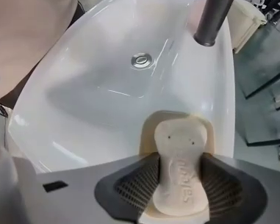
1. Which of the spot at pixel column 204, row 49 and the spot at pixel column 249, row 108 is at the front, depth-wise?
I'd say the spot at pixel column 204, row 49.
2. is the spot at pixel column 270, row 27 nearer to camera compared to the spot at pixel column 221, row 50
No.
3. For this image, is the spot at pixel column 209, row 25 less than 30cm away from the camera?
Yes.
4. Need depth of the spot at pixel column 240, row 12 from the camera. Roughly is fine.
It's about 34cm away.
